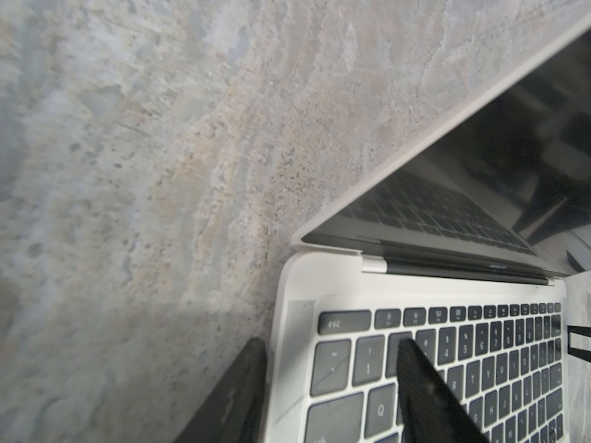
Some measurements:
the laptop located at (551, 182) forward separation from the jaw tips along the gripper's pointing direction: 2 centimetres
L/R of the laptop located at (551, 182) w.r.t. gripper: Right
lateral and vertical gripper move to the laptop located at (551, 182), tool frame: Right 7 centimetres, then up 5 centimetres
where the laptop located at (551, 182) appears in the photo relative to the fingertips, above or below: Above
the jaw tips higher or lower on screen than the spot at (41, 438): Higher
